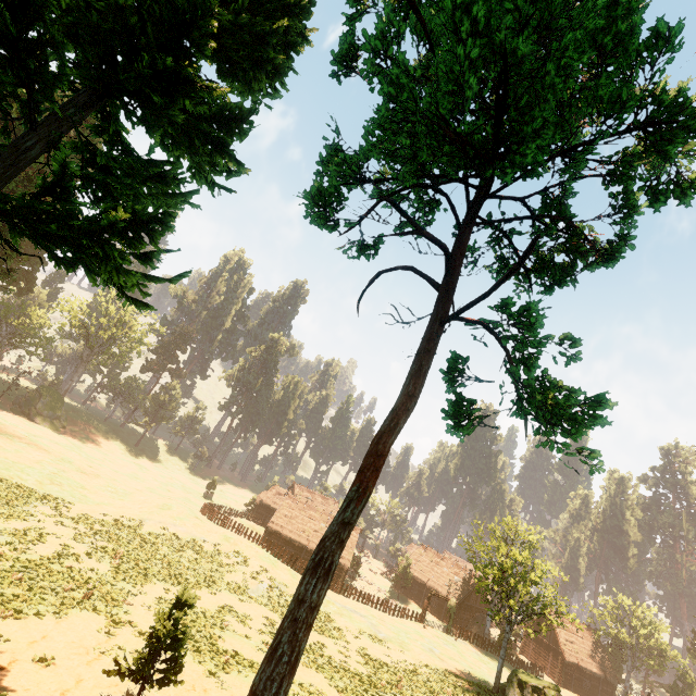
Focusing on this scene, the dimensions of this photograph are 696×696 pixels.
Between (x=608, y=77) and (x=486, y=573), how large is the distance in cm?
3082

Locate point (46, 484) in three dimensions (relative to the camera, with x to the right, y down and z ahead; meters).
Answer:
(-26.54, 12.00, 30.61)

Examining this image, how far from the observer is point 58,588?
1666 cm

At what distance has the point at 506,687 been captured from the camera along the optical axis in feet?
79.6

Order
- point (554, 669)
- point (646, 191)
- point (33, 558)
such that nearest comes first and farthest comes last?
point (646, 191) < point (33, 558) < point (554, 669)

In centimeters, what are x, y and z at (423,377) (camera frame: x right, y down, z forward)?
(209, 83, 962)

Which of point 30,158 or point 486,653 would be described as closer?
point 30,158

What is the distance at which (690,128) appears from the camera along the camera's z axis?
23.4 ft

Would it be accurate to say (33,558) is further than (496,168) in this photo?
Yes

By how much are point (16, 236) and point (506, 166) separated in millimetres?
13078

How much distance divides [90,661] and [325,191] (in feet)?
59.7

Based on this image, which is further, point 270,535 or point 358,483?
point 270,535

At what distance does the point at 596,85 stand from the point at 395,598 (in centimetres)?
6630

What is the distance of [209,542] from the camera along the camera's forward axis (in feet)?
107

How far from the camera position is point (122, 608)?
17.5 meters

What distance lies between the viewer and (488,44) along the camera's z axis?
7.23 meters

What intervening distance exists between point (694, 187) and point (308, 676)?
25250mm

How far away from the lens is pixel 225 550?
32438mm

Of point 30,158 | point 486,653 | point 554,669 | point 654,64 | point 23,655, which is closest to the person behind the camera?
point 654,64

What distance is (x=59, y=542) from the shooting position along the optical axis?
21.0 metres

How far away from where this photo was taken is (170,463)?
69.1m

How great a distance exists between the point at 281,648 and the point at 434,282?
9.88 meters

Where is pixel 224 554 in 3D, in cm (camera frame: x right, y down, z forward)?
(-1128, 1883, 3180)
